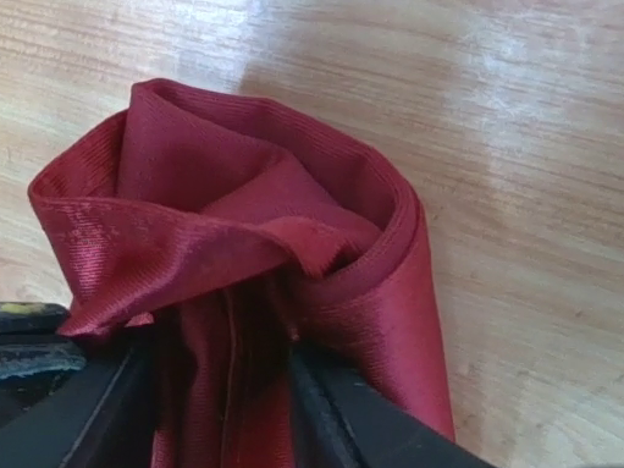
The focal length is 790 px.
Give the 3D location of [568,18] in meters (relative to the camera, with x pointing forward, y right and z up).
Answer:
(0.121, 0.037, 0.032)

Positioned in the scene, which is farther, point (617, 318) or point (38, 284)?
point (38, 284)

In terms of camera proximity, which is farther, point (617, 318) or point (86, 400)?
point (617, 318)

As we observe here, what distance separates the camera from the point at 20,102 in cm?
17.8

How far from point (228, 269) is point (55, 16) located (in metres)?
0.08

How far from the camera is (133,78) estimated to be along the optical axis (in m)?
0.16

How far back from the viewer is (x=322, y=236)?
0.12 meters

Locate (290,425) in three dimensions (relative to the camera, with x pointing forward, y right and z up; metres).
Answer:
(0.134, -0.004, -0.033)

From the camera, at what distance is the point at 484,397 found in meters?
0.14

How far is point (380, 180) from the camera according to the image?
13.3cm

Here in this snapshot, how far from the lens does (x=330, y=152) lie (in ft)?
0.45

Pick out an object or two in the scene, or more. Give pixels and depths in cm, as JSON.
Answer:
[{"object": "napkin", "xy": [244, 204], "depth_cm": 12.7}]

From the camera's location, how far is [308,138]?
13.9 cm

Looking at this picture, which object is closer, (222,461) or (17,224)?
(222,461)

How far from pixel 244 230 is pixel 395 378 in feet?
0.12

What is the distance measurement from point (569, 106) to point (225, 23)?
0.207 ft

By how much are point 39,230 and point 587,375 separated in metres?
0.13

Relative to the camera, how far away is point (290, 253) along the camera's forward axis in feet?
0.39
